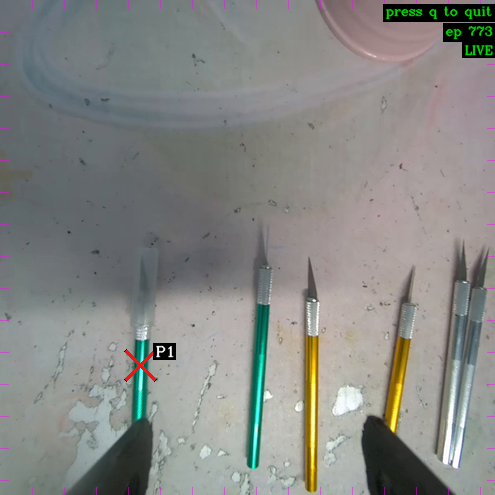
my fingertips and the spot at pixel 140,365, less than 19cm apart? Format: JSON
{"answer": true}
